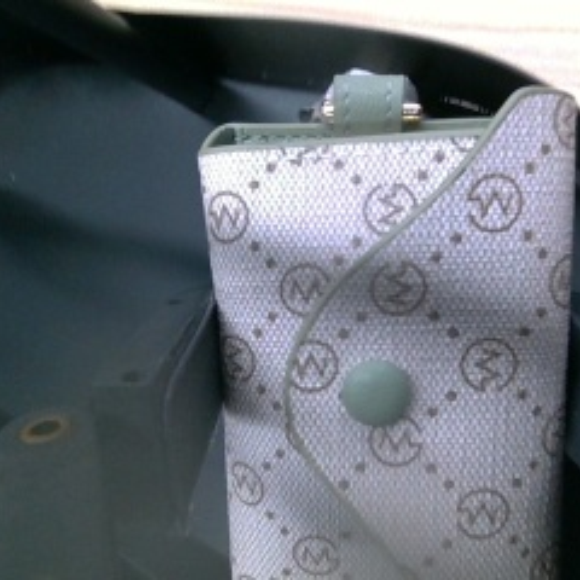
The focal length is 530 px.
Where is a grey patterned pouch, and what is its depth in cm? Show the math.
Pixel: (390, 363)
Edge pixels: (221, 328), (566, 328)
Span in pixels = 566 - 221 = 345 px
Physical span ~ 5.4 cm
Distance = focal length * physical span / span in pixels = 530 * 5.4 / 345 = 8.3 cm
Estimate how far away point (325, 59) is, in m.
0.13
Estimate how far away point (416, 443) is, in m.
0.08
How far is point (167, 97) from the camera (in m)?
0.15
